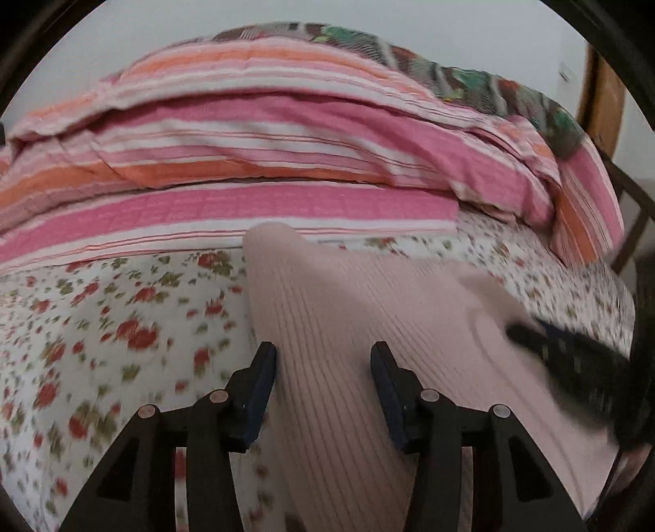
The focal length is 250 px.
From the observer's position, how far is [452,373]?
0.120m

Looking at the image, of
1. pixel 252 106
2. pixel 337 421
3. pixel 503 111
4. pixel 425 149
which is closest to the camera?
pixel 337 421

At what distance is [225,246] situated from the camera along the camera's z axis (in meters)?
0.227

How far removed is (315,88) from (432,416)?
29.6 centimetres

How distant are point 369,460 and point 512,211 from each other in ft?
1.626

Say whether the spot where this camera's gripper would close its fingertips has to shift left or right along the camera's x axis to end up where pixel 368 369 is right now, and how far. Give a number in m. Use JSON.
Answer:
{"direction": "right", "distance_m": 0.022}

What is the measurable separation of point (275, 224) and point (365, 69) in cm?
25.1

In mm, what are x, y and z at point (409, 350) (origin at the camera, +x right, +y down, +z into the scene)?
(47, 37, 130)

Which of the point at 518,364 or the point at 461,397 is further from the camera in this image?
the point at 518,364

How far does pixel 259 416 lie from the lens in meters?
0.080

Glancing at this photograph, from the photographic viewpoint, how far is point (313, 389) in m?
0.106

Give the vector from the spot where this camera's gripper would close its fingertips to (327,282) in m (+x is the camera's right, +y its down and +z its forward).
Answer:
(0.003, -0.036, 0.033)

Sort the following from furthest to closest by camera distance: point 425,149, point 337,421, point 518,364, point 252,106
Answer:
point 425,149
point 252,106
point 518,364
point 337,421

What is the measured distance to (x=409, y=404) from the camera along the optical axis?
7.4 centimetres

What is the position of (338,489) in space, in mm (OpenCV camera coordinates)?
(6, 80, 74)

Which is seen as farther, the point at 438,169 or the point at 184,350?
the point at 438,169

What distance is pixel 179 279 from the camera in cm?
19.1

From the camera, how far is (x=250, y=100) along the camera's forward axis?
0.685ft

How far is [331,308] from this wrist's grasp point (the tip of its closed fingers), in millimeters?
27

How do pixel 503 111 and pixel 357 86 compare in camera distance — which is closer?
pixel 357 86

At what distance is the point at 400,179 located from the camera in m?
0.305

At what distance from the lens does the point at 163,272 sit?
0.193 m

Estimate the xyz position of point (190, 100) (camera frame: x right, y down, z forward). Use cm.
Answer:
(-14.6, -20.2, 19.1)

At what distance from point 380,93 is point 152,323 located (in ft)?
1.083

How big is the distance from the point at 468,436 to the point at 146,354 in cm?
18.3

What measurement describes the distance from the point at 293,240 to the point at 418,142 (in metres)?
0.212

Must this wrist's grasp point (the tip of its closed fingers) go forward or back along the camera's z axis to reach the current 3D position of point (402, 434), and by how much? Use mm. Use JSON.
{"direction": "back", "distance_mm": 64}
